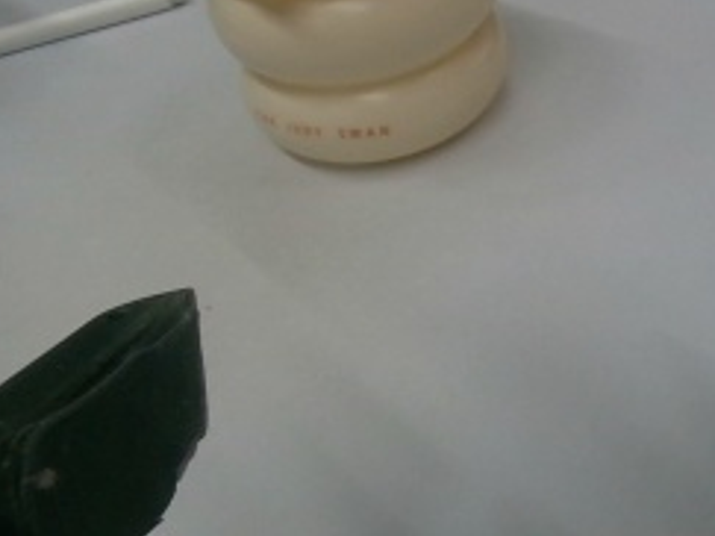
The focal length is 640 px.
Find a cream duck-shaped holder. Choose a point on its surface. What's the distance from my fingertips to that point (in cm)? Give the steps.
Where the fingertips would meet: pixel (496, 328), depth ≈ 11.2 cm
Cream duck-shaped holder: pixel (354, 19), depth ≈ 18.7 cm
Ahead = object depth - fingertip depth = 18.7 - 11.2 = 7.5 cm
Right of the fingertips ≈ -3.5 cm
Down from the fingertips ≈ -8.5 cm
Total distance = √(ahead² + right² + down²) = √(7.5² + (-3.5)² + (-8.5)²) = 11.9 cm
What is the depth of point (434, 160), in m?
0.23
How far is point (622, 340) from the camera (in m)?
0.17
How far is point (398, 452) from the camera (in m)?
0.16
